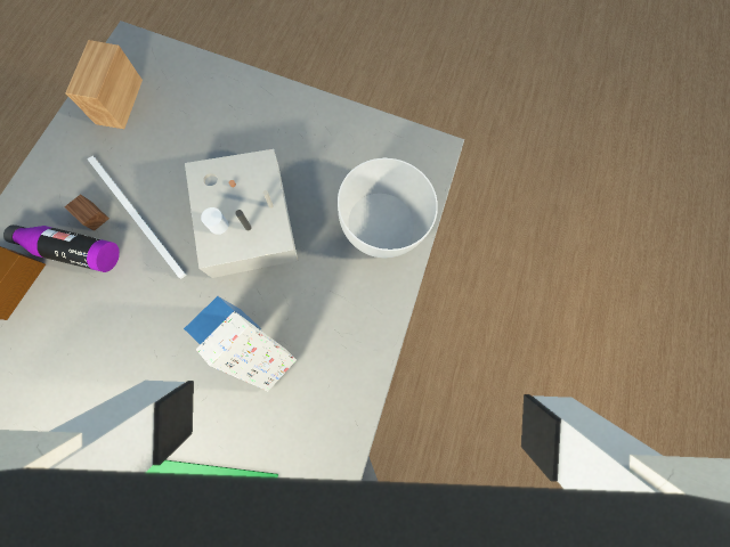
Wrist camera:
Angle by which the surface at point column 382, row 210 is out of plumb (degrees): 90 deg
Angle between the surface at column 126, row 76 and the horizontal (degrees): 90 deg
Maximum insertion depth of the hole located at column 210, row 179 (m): 0.008 m
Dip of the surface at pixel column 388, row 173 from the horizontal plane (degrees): 81 deg
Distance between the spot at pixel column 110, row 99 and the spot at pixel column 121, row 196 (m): 0.167 m
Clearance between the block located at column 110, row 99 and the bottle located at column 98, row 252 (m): 0.214 m
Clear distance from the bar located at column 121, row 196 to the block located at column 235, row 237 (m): 0.040 m
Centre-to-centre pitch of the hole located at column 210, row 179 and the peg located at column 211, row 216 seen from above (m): 0.082 m
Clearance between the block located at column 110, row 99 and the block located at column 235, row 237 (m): 0.176 m
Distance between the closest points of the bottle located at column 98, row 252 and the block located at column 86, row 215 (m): 0.016 m
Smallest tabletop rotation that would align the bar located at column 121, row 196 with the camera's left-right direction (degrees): 49 deg
